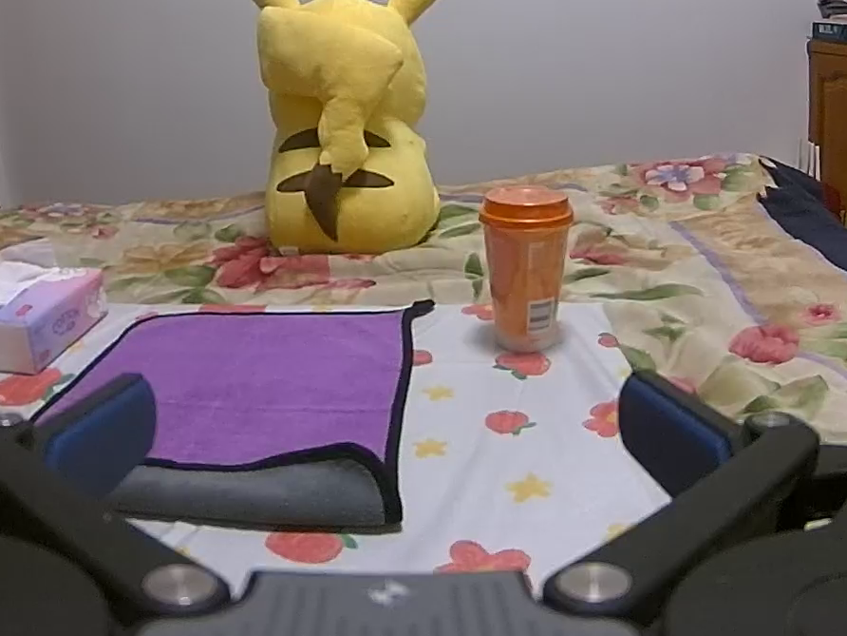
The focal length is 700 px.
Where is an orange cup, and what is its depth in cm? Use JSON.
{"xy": [527, 221], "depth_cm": 57.5}
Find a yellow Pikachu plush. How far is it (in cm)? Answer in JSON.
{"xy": [342, 67], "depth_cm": 88.3}
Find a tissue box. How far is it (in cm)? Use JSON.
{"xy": [26, 334], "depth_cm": 58.1}
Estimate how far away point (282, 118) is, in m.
0.99
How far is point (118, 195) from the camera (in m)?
2.07
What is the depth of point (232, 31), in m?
1.92
